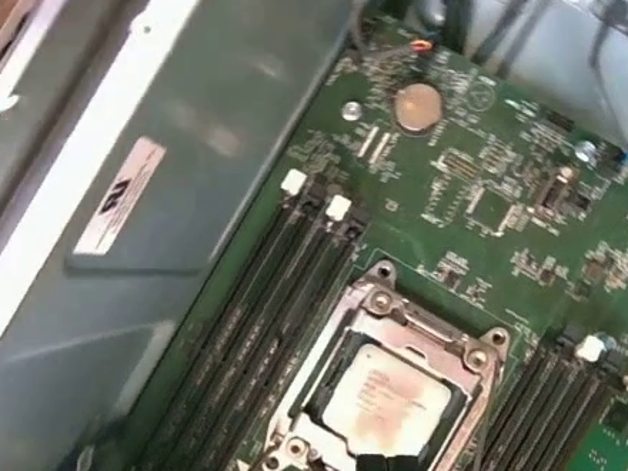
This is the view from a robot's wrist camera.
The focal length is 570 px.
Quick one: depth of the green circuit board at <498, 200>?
About 23.7 cm
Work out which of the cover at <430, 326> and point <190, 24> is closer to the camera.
Point <190, 24>
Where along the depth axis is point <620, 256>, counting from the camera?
About 23.1 cm
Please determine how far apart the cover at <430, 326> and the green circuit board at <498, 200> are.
About 6.1 cm
